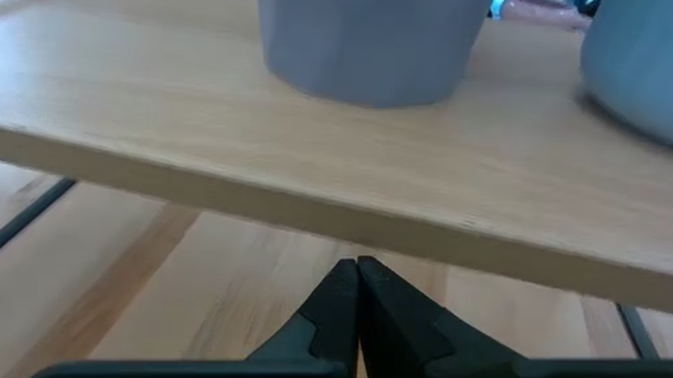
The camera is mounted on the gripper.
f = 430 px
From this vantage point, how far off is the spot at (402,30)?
12.9 centimetres

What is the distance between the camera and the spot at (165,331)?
23.2 centimetres

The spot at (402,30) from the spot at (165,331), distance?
20.0 centimetres

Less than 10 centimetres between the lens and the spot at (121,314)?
no

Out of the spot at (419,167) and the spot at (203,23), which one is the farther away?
the spot at (203,23)

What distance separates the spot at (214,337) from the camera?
23.3 centimetres

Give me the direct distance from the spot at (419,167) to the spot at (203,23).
13.5 centimetres

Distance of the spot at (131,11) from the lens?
19.8 centimetres

